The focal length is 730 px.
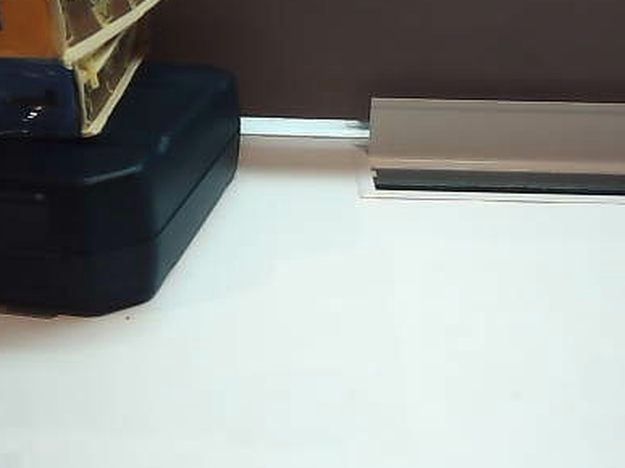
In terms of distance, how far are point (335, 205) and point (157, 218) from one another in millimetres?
195

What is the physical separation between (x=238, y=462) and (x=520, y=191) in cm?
40.4

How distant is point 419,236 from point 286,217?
0.342 feet

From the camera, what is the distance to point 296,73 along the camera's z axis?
0.71 m

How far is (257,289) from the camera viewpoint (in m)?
0.47

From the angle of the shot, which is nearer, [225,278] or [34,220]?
[34,220]

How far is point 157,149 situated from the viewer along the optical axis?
445 mm

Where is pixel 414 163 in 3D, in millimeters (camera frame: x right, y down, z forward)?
(97, -67, 699)

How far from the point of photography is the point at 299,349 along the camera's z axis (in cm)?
41.4

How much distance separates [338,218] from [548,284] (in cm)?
16.8

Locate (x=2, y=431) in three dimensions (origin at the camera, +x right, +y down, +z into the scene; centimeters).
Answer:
(-14.8, 9.4, 34.6)

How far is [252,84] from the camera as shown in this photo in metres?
0.72

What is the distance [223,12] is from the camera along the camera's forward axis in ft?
2.24

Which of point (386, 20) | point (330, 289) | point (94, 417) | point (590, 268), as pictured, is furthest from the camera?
point (386, 20)

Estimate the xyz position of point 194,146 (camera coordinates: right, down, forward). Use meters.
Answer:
(-0.081, -0.061, 0.506)

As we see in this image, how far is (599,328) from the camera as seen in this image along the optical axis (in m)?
0.45

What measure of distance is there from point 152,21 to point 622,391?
507 millimetres

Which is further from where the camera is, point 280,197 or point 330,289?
point 280,197

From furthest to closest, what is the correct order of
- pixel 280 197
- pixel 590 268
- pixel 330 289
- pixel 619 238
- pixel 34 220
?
pixel 280 197, pixel 619 238, pixel 590 268, pixel 330 289, pixel 34 220

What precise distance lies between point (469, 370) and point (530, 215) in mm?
231

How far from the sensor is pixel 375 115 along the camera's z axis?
2.283 ft

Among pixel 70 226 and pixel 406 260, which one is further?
pixel 406 260

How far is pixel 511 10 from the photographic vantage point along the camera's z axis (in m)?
0.69
